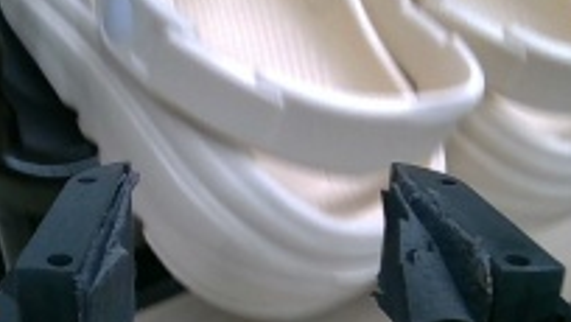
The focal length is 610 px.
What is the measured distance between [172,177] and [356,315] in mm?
165

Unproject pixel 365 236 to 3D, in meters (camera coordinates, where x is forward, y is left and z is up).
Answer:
(0.184, -0.023, -0.023)

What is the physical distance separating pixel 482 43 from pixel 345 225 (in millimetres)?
72

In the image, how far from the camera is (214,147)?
169 mm

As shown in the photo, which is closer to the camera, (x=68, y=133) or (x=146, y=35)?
(x=146, y=35)

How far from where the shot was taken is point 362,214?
185mm

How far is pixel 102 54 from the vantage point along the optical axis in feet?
0.600

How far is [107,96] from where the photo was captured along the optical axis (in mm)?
183

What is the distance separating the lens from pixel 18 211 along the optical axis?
217 millimetres

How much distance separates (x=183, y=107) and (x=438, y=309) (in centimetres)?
10.1

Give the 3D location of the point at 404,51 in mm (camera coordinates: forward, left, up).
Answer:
(210, -39, 36)

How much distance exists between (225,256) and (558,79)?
0.114 metres

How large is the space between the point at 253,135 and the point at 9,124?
3.69 inches

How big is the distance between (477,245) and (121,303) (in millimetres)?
49

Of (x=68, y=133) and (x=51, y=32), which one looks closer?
(x=51, y=32)

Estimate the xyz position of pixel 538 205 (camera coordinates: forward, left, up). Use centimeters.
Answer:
(21.9, -8.6, -1.6)

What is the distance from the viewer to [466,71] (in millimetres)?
190

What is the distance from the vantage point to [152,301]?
292mm

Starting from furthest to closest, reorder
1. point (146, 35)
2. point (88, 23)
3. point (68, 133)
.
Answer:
point (68, 133)
point (88, 23)
point (146, 35)

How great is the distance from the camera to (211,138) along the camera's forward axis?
169 mm

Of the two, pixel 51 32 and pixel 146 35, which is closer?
pixel 146 35

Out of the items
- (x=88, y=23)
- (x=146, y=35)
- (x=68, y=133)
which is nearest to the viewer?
(x=146, y=35)

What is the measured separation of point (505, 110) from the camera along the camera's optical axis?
0.202 meters
